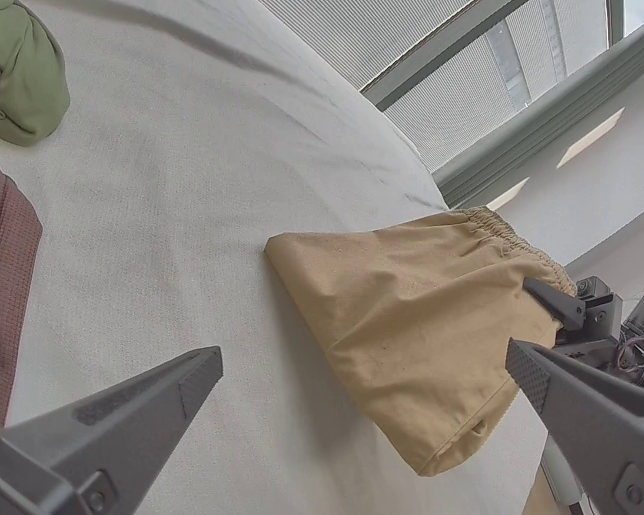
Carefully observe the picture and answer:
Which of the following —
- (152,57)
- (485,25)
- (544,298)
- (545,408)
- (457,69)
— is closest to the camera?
(545,408)

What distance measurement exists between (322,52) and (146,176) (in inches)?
48.38

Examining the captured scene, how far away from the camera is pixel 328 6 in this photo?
95.6 cm

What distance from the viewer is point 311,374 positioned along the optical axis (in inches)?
10.97

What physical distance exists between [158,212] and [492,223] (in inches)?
13.44

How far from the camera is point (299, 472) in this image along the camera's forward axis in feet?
0.71

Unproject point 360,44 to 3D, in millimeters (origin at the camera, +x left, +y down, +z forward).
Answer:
(-155, -939, 1135)

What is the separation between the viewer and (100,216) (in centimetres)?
19.5

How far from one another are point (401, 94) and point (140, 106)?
1343mm

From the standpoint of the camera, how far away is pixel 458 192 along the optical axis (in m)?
1.90

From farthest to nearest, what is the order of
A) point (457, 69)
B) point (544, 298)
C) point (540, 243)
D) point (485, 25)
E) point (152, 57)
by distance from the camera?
1. point (540, 243)
2. point (457, 69)
3. point (485, 25)
4. point (152, 57)
5. point (544, 298)

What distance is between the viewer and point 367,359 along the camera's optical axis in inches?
9.03

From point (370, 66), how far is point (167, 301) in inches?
56.37

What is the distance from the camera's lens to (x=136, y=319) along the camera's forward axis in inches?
7.47

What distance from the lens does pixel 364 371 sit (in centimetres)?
22.4

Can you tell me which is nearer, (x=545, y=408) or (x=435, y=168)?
(x=545, y=408)

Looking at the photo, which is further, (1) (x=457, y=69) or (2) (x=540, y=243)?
(2) (x=540, y=243)

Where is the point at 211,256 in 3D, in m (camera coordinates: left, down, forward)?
(0.094, 0.001, 0.257)

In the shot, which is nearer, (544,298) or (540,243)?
(544,298)

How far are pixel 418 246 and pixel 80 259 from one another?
0.30 m

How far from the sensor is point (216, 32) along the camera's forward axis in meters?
0.43

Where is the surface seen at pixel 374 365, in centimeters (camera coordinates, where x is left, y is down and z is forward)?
(-3.8, 8.1, 22.4)

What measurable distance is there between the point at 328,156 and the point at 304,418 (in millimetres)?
428
